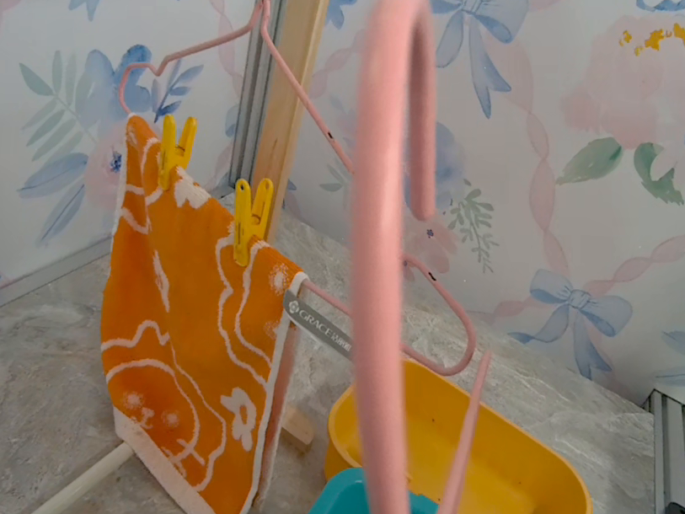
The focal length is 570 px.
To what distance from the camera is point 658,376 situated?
0.790 metres

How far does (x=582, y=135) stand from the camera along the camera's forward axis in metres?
0.718

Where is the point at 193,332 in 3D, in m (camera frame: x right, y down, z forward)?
(-0.112, 0.054, 0.442)

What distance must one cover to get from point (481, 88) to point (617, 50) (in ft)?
0.568

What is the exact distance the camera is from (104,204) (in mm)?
739

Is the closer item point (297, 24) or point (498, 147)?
point (297, 24)

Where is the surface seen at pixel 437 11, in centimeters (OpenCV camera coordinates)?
(13.0, -30.7, 75.1)

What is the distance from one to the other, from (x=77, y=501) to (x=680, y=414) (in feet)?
2.441

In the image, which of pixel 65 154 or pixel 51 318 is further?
pixel 65 154

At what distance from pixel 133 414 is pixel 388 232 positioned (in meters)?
0.505

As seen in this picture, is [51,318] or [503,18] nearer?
[51,318]

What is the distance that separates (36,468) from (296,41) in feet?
1.253

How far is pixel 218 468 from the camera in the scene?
45.9cm

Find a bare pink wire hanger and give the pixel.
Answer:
(387,277)

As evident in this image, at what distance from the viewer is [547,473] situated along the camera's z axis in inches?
21.99

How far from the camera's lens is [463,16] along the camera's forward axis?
0.738 metres

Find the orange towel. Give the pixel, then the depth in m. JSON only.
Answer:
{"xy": [191, 345], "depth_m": 0.447}

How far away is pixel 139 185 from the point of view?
44.6 cm

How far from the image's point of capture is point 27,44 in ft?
1.846
